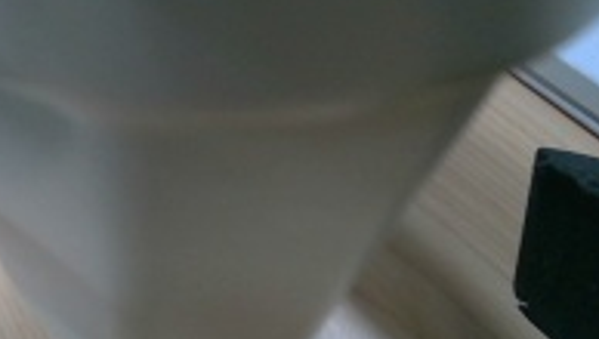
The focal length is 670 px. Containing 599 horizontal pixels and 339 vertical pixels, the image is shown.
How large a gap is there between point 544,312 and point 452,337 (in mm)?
72

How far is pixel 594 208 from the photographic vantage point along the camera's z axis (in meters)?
0.085

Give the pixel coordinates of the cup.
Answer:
(186, 115)

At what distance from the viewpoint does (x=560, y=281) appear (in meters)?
0.091

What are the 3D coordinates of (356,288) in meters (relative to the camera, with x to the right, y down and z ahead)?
(0.012, 0.028, 0.165)

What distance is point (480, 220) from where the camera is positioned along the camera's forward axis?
182 mm

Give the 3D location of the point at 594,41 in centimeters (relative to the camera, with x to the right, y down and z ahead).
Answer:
(7.9, -3.5, 20.1)

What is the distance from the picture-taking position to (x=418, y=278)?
169 millimetres

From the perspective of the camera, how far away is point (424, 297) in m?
0.167

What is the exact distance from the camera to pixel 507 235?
182 millimetres

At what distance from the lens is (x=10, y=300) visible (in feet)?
0.472

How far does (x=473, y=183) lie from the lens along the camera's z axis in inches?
7.42
